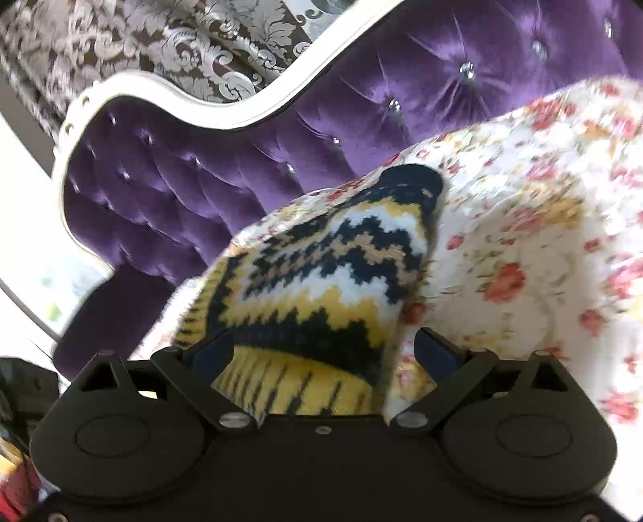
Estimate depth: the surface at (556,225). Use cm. 11.6
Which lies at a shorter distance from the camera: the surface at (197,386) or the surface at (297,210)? surface at (197,386)
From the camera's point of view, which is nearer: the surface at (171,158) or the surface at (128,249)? surface at (171,158)
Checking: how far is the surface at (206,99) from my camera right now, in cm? 43.0
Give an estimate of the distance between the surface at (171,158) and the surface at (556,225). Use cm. 56.1
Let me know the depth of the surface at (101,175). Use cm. 49.0
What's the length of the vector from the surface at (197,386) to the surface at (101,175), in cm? 65.5
